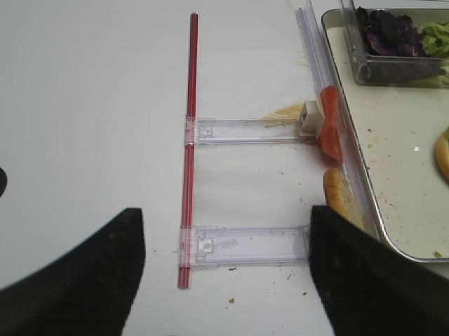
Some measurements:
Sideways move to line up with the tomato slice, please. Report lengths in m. Right by 0.108 m.
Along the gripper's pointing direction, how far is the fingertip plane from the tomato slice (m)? 0.234 m.
